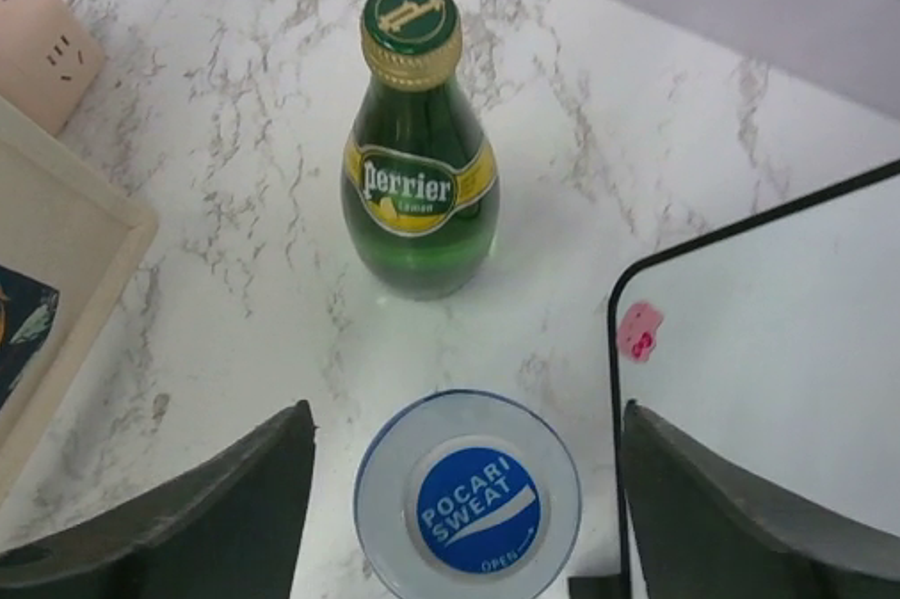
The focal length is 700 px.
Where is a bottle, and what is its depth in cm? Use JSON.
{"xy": [420, 171], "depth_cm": 23.4}
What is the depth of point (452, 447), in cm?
14.0
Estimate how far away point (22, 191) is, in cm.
28.1
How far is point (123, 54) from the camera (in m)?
0.384
